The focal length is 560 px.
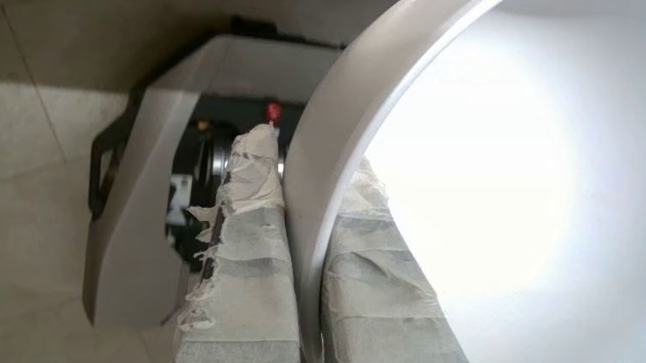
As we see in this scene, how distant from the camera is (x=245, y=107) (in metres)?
0.910

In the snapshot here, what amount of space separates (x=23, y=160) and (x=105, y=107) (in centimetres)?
19.5

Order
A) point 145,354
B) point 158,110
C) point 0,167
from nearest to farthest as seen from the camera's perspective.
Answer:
point 158,110 → point 0,167 → point 145,354

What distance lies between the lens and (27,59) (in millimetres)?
975

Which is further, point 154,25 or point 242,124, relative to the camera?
point 154,25

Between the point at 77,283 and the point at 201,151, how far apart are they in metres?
0.493

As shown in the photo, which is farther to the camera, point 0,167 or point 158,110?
point 0,167

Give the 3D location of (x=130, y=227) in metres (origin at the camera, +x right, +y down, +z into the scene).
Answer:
(-0.327, 0.078, 0.907)

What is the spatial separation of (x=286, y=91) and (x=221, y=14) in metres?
0.278

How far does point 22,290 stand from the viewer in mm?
1156

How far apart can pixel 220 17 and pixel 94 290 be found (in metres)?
0.575

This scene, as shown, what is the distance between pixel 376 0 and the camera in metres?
1.168

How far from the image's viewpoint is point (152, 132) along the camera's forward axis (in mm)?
871

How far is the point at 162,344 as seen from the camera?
4.429ft

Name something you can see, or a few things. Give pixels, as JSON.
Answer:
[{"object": "dish", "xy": [554, 190]}]

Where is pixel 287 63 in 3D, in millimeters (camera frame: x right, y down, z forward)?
(-61, -192, 899)

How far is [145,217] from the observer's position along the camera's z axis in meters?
0.910

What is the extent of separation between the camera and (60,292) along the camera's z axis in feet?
3.949
